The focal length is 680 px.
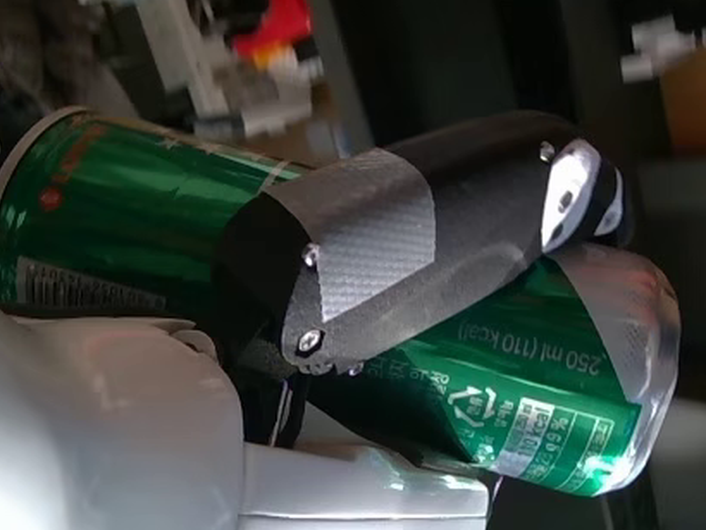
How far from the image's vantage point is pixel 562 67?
0.466m

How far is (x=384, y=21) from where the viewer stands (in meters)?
2.809

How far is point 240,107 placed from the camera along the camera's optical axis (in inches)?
149.51

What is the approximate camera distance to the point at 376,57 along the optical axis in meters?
2.943

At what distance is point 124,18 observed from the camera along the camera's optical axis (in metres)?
3.968

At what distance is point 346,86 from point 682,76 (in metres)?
1.423

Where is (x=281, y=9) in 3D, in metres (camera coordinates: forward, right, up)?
(1.724, -0.182, 0.656)

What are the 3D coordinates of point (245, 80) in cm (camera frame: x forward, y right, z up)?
(379.5, -59.6, 103.5)

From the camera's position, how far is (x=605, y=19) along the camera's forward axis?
2.154 meters

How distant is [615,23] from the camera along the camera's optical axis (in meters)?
2.135

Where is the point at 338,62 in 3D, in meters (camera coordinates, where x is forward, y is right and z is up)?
(3.028, -0.064, 0.912)

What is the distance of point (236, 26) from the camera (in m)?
1.750

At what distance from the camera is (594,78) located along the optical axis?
2335 mm
